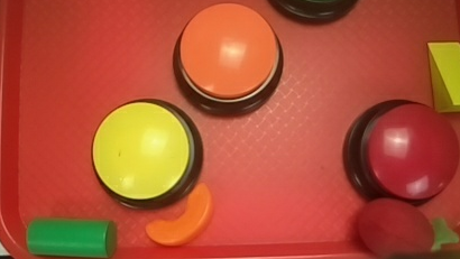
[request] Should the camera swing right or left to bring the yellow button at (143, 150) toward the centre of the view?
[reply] left
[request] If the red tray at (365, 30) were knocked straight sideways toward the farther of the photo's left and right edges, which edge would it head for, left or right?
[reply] left
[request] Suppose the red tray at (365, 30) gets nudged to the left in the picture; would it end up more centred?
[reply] yes
